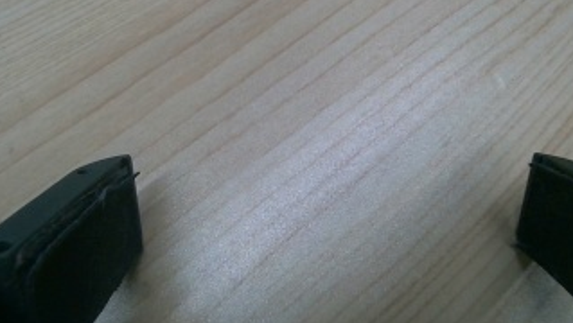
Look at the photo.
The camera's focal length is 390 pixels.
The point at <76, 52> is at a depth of twelve centimetres.
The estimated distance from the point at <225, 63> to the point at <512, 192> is nine centimetres.
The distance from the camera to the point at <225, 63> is twelve centimetres.
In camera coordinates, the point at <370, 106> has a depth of eleven centimetres.
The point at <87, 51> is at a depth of twelve centimetres.
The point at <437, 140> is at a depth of eleven centimetres.
